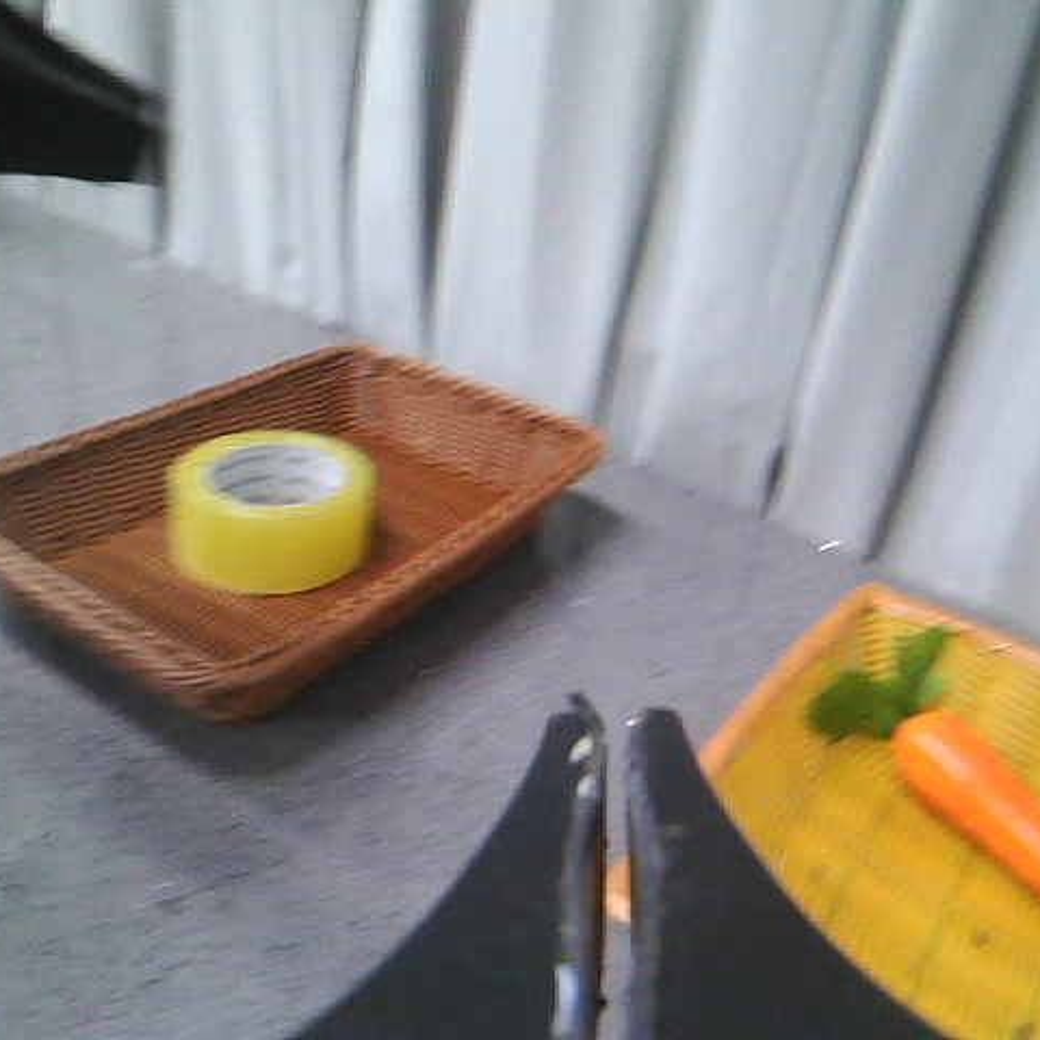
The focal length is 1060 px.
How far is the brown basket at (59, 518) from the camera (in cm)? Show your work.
Physical size: about 34.4 cm
Edges: (43, 615), (593, 429)
Size in pixels = sqrt((593 - 43)^2 + (615 - 429)^2) = 581 px
Distance from the camera = focal length * physical size / size in pixels = 1060 * 34.4 / 581 = 62.8 cm
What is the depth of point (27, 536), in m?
0.597
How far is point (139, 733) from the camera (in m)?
0.515
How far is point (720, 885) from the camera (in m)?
0.079
